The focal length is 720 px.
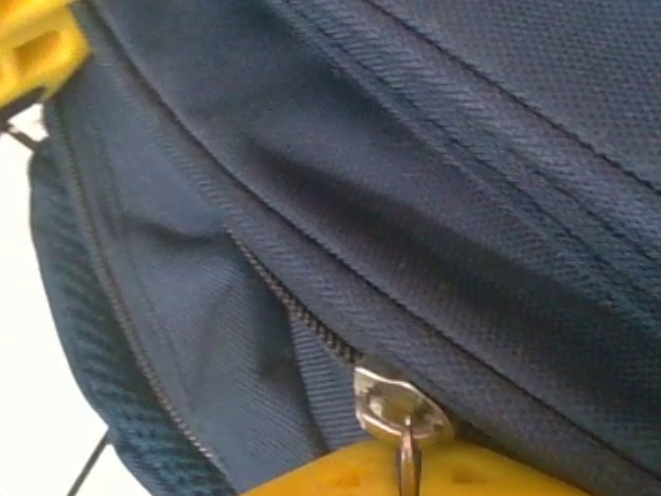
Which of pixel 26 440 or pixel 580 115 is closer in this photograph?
pixel 580 115

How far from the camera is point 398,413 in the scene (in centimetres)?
8.8

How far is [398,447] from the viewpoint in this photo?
0.281ft

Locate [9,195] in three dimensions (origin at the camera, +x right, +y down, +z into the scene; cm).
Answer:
(-11.1, -1.9, 25.8)

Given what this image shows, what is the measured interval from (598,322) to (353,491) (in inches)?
1.33

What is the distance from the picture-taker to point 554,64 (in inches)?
3.04

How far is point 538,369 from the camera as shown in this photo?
0.081 metres

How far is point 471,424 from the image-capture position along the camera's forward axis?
8.4 centimetres

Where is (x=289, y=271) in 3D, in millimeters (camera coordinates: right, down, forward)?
(-5, 3, 97)

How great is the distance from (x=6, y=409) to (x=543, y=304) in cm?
21.6

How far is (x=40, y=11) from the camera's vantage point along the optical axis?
0.135 metres

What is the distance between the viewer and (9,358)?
0.821 feet

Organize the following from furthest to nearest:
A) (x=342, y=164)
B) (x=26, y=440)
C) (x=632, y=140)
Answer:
1. (x=26, y=440)
2. (x=342, y=164)
3. (x=632, y=140)

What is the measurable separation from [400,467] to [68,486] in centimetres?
18.6

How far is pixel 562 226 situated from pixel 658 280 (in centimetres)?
1.2

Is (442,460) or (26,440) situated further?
(26,440)

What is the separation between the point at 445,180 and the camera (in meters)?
0.090

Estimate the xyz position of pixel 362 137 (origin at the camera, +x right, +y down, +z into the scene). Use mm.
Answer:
(4, -15, 96)

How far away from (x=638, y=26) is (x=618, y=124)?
12 mm

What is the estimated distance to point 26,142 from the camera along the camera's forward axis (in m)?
0.258

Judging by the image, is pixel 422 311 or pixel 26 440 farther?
pixel 26 440

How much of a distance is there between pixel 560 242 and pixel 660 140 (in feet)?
0.053

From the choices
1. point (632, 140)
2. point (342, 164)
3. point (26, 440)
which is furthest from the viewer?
point (26, 440)
